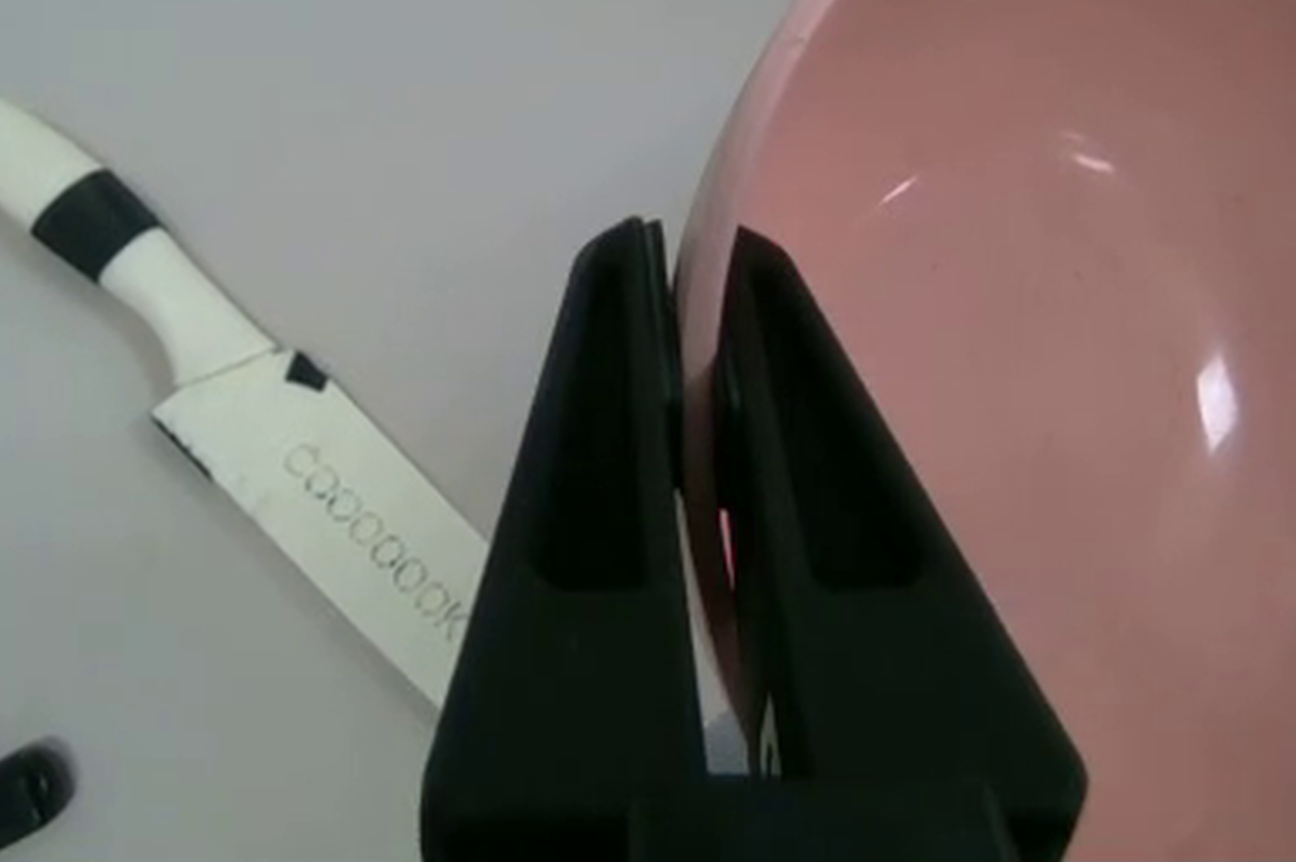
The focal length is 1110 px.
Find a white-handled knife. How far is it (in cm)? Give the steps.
Position in the image: (260, 419)
Opposite edges: (166, 431), (264, 333)
Size in pixels = sqrt((264 - 166)^2 + (431 - 333)^2) = 139 px
True size: about 3.9 cm
Distance from the camera = focal length * true size / size in pixels = 1110 * 3.9 / 139 = 31.1 cm
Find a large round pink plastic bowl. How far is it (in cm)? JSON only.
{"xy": [1203, 149], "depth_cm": 15.6}
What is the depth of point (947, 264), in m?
0.155
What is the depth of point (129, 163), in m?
0.354
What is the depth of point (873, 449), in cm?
8.8
